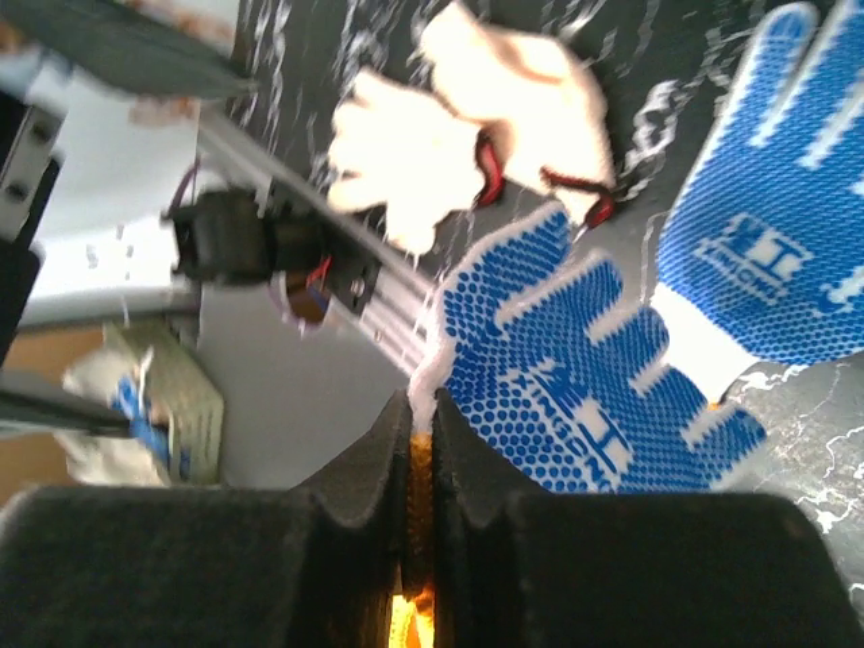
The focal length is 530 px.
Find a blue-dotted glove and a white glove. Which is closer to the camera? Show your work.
Blue-dotted glove: pixel (559, 381), depth ≈ 16.7 cm
White glove: pixel (515, 81), depth ≈ 34.3 cm
Comparison: 16.7 < 34.3
Answer: blue-dotted glove
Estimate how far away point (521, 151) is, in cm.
36.8
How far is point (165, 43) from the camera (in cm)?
12.6
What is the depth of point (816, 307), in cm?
26.7
